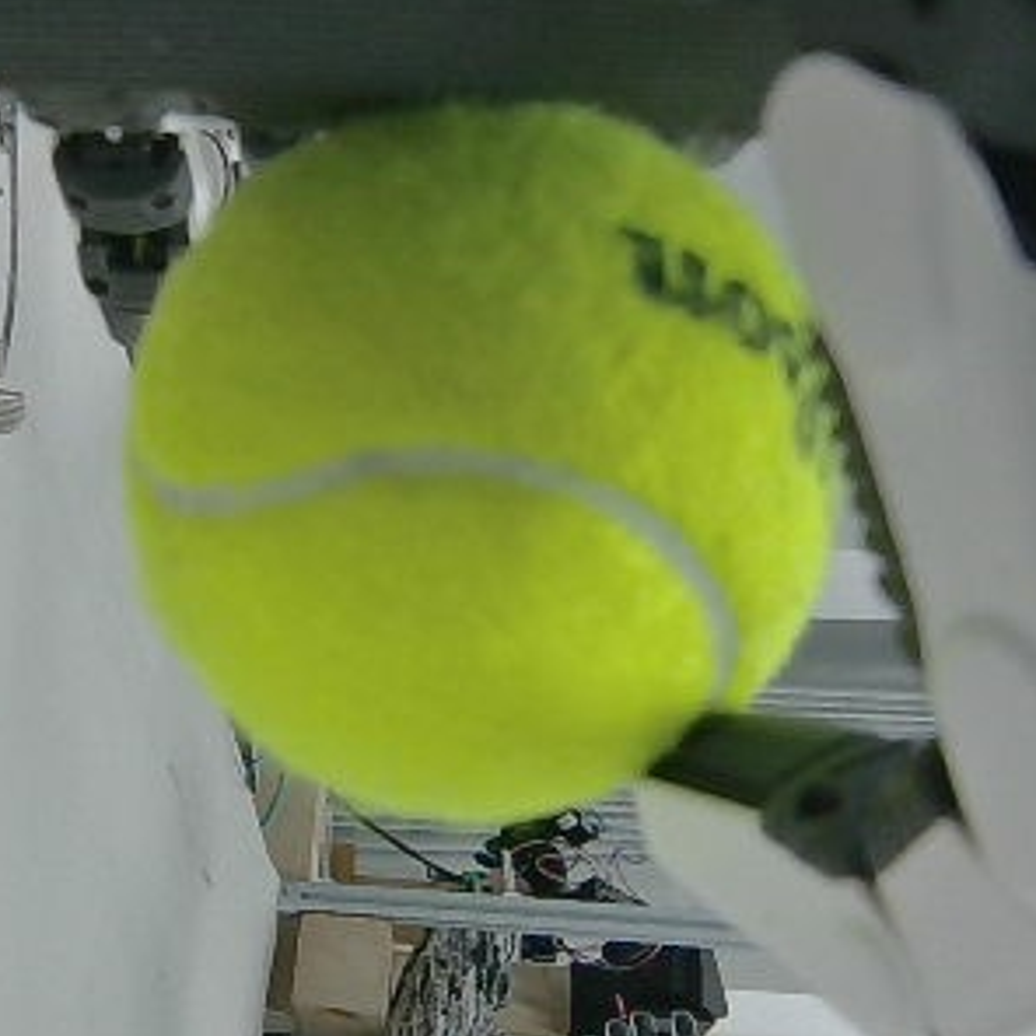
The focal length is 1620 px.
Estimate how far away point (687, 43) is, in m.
0.10
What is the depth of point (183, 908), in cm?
112.6
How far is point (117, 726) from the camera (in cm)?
87.7
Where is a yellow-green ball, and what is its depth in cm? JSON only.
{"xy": [481, 456], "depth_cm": 10.6}
